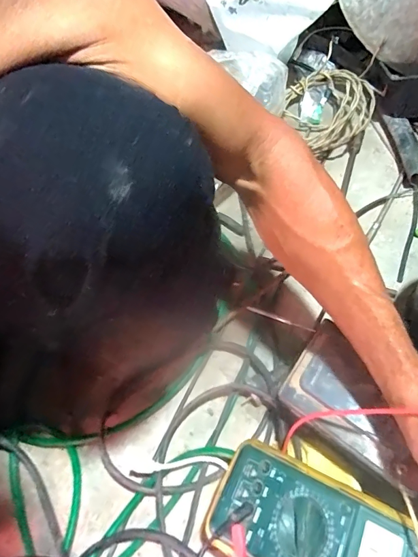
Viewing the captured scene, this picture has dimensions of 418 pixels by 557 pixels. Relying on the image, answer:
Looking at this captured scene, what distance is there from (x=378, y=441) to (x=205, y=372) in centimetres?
23.0

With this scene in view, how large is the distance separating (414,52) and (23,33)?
1.975 feet

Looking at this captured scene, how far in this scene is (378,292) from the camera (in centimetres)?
33.4

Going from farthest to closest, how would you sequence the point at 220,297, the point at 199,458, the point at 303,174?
the point at 220,297
the point at 199,458
the point at 303,174

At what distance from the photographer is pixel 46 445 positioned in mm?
562

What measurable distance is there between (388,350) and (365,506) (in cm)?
15.2

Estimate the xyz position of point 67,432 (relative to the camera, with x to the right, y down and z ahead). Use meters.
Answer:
(-0.167, 0.180, 0.561)

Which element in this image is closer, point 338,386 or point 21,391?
point 338,386

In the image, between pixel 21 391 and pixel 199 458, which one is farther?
pixel 21 391

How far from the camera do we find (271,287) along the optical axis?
575 mm

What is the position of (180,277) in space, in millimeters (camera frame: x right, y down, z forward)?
(-36, -6, 594)

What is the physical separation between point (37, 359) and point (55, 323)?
50mm

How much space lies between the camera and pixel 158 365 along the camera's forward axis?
0.572m

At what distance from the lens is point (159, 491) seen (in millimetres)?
498

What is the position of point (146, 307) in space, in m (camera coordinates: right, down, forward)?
(-0.083, 0.035, 0.599)

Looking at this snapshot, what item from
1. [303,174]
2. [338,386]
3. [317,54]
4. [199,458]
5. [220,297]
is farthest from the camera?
[317,54]

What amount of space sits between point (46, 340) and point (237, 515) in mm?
347

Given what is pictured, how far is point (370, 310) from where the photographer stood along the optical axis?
330mm

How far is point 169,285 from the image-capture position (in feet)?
1.952

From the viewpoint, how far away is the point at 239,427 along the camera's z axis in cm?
51.5

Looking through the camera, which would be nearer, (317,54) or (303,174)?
(303,174)

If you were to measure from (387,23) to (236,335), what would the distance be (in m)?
0.526

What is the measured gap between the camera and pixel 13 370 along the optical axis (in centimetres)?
59.4
